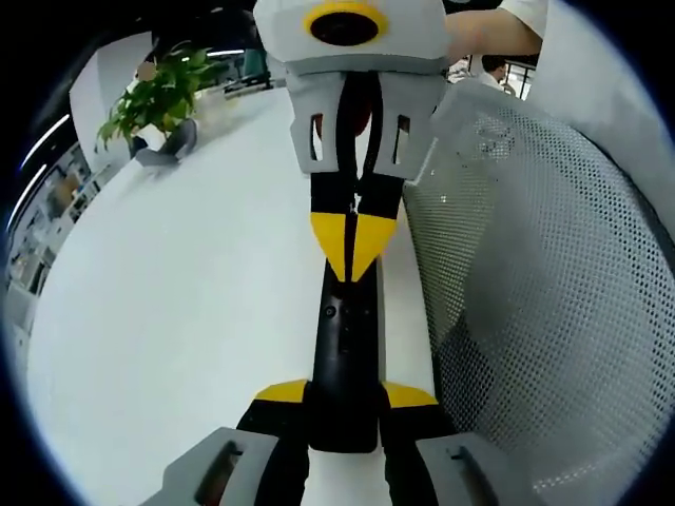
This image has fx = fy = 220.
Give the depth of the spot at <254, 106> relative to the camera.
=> Its depth is about 61.1 cm.
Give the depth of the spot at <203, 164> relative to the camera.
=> Its depth is about 32.1 cm.
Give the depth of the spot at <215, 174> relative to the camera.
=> Its depth is about 28.8 cm.
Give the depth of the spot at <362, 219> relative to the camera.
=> Its depth is about 12.2 cm.
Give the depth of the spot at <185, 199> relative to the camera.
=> Its depth is about 25.4 cm.
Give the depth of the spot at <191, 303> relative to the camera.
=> Its depth is about 15.9 cm.
